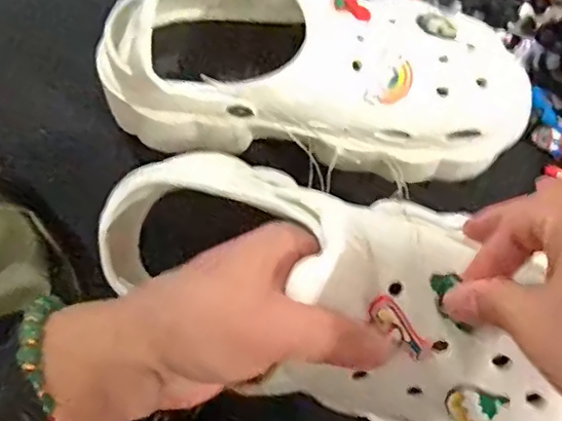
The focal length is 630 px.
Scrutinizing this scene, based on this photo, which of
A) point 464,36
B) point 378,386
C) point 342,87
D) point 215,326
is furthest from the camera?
point 464,36

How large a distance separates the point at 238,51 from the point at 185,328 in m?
0.255

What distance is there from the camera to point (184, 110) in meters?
0.389

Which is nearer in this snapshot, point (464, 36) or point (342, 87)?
point (342, 87)

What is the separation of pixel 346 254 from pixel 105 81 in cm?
21.2

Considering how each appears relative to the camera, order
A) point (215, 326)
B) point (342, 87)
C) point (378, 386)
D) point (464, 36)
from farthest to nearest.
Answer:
point (464, 36) > point (342, 87) > point (378, 386) > point (215, 326)

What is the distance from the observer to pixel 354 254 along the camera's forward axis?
278 millimetres

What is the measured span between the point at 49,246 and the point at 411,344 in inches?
14.82

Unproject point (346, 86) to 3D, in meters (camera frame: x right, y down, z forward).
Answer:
(0.037, -0.070, 0.353)

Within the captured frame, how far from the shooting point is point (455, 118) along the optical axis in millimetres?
374

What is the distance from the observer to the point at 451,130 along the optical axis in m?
0.378

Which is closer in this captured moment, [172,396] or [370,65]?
[172,396]

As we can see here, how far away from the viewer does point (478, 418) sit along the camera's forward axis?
30.7 cm

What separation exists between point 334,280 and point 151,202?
5.30 inches

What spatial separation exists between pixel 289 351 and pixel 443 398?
0.091m

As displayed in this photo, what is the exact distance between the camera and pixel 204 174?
0.338m

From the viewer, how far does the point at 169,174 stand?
34.1 centimetres

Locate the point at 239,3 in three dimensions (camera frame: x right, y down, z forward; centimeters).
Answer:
(-2.8, -14.2, 42.4)

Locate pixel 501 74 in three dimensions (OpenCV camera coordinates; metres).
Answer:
(0.135, -0.084, 0.387)

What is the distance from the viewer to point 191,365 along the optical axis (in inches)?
10.36

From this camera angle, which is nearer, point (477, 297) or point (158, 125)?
point (477, 297)

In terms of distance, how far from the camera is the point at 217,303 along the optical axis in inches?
10.15
